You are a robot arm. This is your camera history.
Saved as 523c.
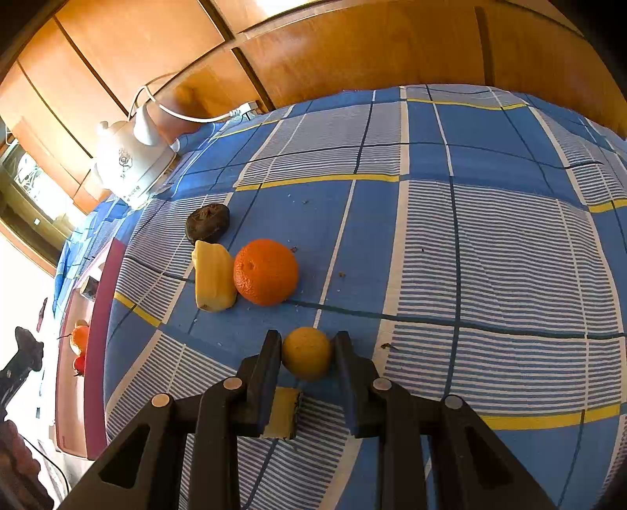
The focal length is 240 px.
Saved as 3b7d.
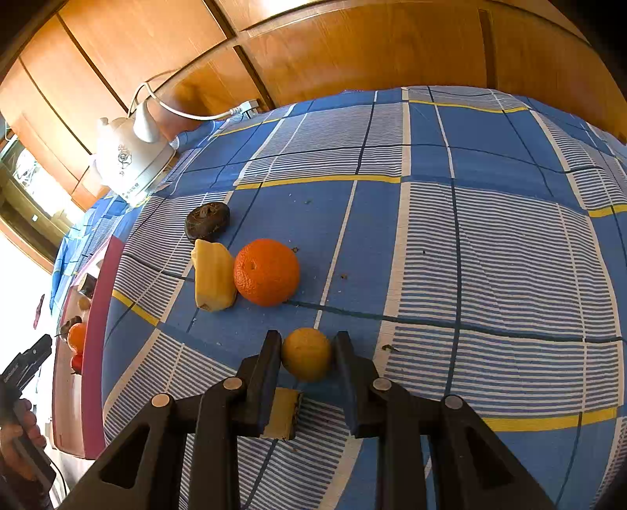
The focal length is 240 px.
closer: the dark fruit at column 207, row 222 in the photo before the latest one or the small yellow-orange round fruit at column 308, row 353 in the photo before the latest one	the small yellow-orange round fruit
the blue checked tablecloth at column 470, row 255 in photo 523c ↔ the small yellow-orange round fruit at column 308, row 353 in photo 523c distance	107 mm
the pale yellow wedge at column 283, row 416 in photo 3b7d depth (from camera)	100 mm
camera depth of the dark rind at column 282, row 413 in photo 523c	100 mm
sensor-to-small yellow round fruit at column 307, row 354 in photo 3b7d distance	104 mm
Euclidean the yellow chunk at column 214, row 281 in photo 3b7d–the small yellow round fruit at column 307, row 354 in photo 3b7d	81 mm
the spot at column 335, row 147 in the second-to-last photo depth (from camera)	214 mm
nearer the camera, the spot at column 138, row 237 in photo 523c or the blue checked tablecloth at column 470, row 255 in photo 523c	the blue checked tablecloth at column 470, row 255 in photo 523c
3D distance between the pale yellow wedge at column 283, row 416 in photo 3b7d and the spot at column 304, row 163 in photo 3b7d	210 mm
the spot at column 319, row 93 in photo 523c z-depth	324 mm
